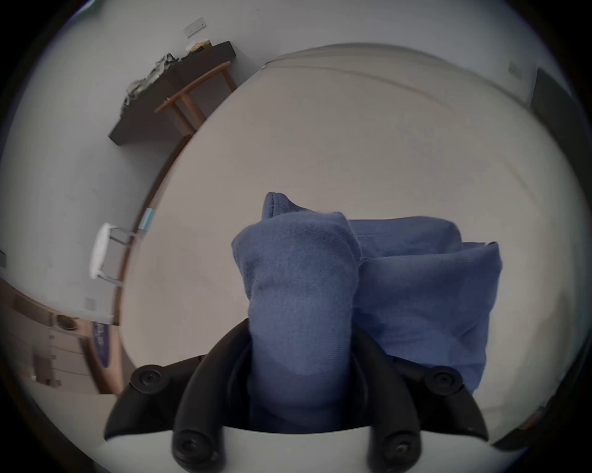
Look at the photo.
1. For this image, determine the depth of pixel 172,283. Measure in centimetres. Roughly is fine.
Around 21 centimetres.
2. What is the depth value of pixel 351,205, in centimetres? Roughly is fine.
Around 18 centimetres.
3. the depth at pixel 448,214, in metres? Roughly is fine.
Around 0.15 metres.
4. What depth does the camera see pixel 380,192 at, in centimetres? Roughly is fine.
Around 18 centimetres.
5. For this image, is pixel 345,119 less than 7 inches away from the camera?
No.
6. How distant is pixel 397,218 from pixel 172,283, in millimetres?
Around 300 millimetres.
